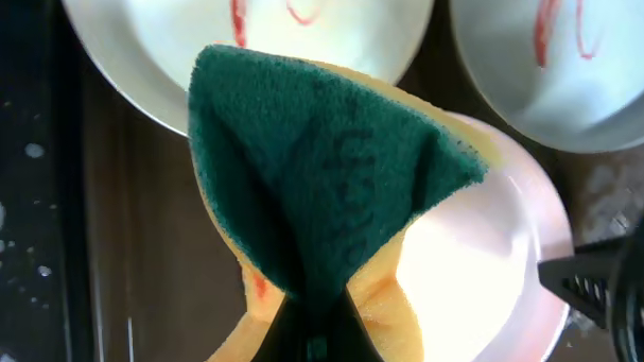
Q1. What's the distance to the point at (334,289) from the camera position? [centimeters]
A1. 8.3 cm

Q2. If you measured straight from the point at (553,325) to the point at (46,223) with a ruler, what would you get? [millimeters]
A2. 316 mm

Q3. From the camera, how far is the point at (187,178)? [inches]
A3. 8.1 in

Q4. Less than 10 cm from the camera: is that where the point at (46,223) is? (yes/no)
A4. no

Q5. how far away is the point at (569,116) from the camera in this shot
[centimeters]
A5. 22.6 cm

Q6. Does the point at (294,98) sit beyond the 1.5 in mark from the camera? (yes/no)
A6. yes

